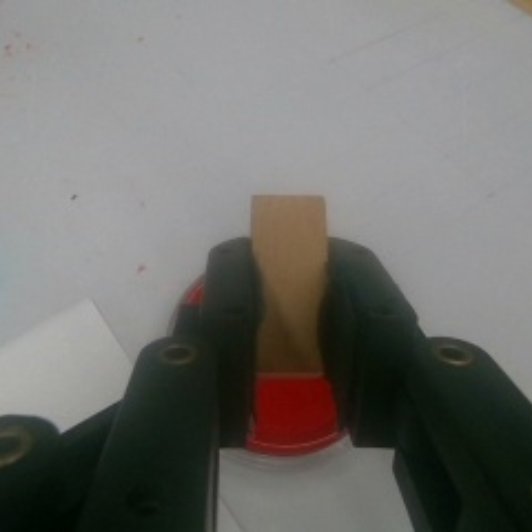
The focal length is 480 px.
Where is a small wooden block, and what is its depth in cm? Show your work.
Location: (289, 275)
Opposite edges: (289, 196), (289, 373)
Apparent size = 373 - 196 = 177 px
Real size ≈ 3.5 cm
Distance = focal length × real size / apparent size = 480 × 3.5 / 177 = 9.5 cm
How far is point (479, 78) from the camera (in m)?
0.285
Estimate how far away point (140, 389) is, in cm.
6.4
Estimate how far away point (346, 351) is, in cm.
8.1
